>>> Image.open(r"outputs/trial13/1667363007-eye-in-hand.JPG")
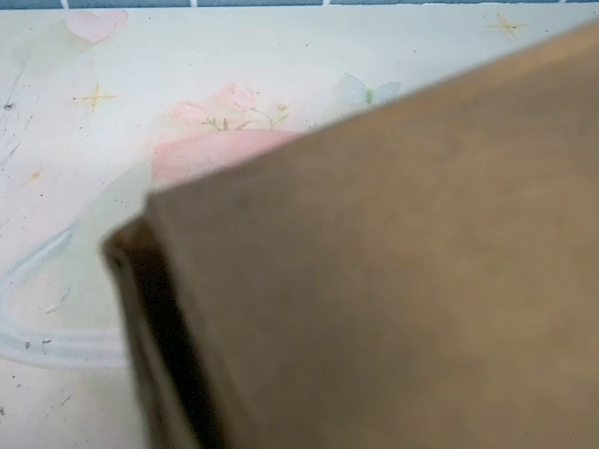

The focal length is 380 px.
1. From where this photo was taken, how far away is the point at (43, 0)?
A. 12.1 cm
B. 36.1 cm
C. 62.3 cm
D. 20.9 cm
B. 36.1 cm
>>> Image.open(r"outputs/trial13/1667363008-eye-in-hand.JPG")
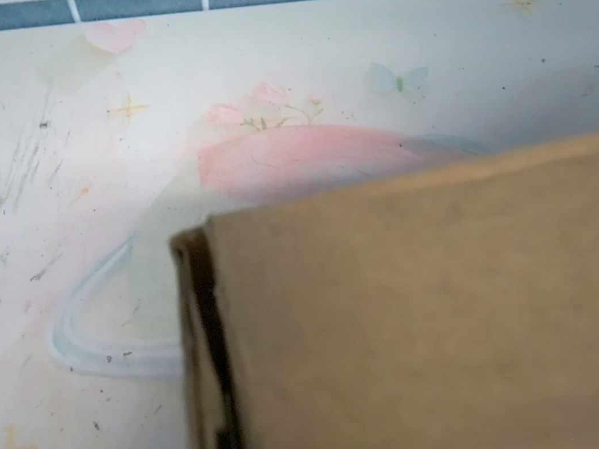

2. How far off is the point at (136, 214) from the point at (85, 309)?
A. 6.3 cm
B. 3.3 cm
A. 6.3 cm
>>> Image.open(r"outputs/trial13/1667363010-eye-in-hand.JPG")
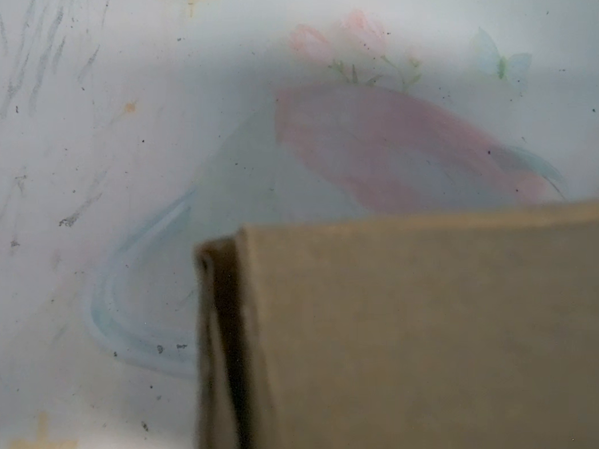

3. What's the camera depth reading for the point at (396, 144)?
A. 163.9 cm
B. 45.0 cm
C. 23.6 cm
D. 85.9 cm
C. 23.6 cm
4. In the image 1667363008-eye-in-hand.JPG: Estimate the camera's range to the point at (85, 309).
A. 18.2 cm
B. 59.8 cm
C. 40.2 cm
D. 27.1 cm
A. 18.2 cm
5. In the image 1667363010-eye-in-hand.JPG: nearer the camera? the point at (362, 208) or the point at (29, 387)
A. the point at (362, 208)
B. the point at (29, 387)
B. the point at (29, 387)
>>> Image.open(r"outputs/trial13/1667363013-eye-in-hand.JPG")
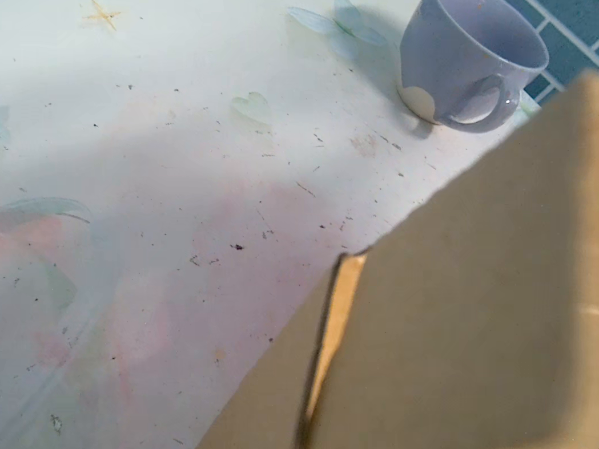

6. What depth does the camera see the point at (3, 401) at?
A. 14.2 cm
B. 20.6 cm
A. 14.2 cm
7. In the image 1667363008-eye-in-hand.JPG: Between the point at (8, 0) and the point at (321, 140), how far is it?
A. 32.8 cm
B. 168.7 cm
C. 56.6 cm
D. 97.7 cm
A. 32.8 cm
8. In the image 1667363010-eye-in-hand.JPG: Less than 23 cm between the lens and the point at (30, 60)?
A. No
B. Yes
B. Yes
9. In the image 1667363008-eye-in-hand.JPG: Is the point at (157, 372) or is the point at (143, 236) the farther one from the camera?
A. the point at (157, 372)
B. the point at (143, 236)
B. the point at (143, 236)
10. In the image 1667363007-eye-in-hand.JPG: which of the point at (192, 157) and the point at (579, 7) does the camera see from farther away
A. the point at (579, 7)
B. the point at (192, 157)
A. the point at (579, 7)
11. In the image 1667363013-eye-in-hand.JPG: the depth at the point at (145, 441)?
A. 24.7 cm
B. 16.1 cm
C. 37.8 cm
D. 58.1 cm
B. 16.1 cm
